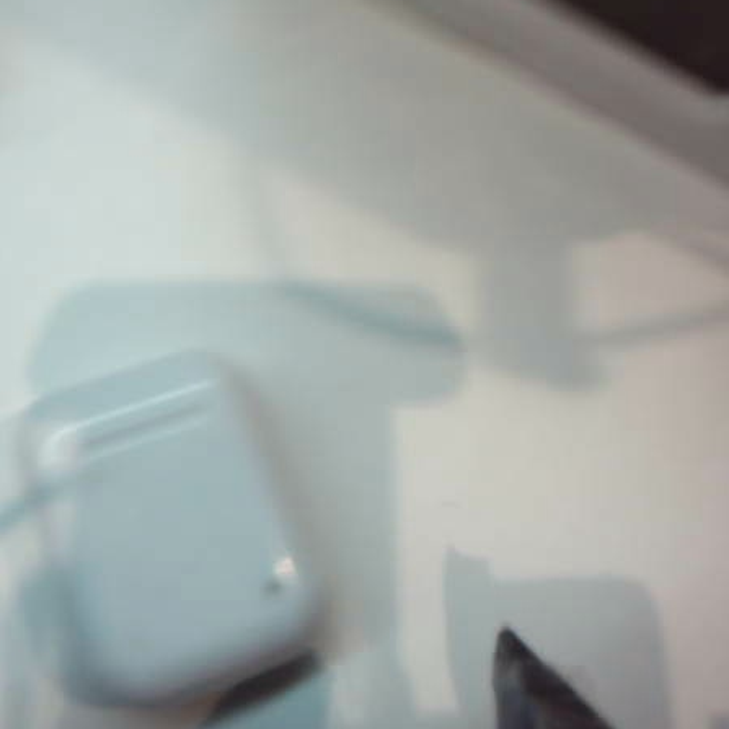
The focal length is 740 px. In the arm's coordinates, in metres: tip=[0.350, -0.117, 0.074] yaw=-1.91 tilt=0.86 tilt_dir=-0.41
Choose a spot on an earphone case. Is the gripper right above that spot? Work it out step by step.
Earphone case: at (168, 537)
Where the gripper would land: (200, 657)
Offset right in the image ≈ -0.006 m
Offset up in the image ≈ 0.020 m
Image right, in the arm's axes = (cos(yaw), sin(yaw)) = (cos(-1.91), sin(-1.91)) = (-0.333, -0.943)
Image up, in the arm's axes = (-sin(yaw), cos(yaw)) = (0.943, -0.333)
Move = offset right × image right + offset up × image up = -0.006 × (-0.333, -0.943) + 0.020 × (0.943, -0.333) = (0.021, -0.001) m
Target = tip + move = (0.350, -0.117) + (0.021, -0.001) = (0.371, -0.118) m
Distance to move = √(0.021² + (-0.001)²) = 0.021 m
Lined up (within 0.02 m)? 0.021 ≥ 0.02, so no
